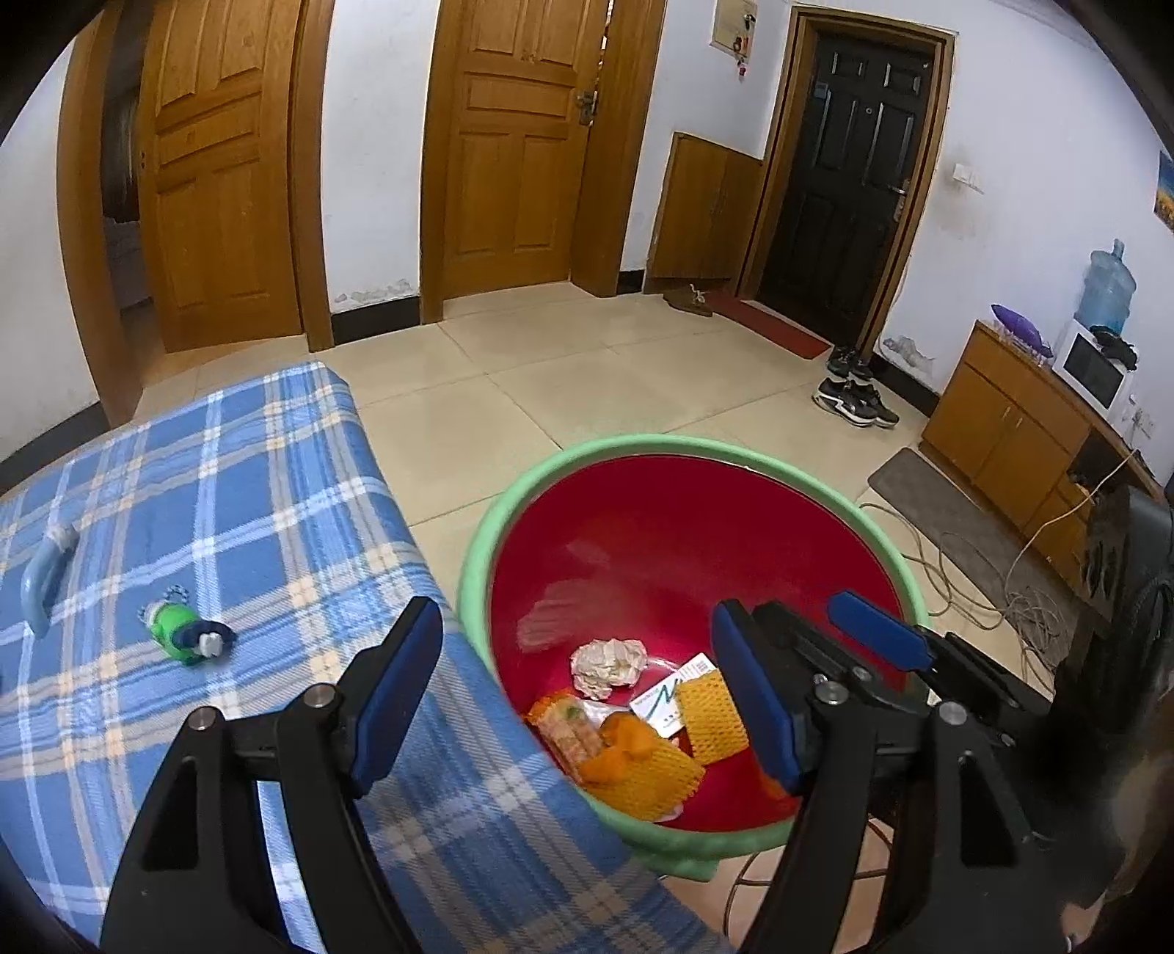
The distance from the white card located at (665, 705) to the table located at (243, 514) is 0.364 m.
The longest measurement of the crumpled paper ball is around 0.073 m.
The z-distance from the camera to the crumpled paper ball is 0.375 m.
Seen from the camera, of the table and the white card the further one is the white card.
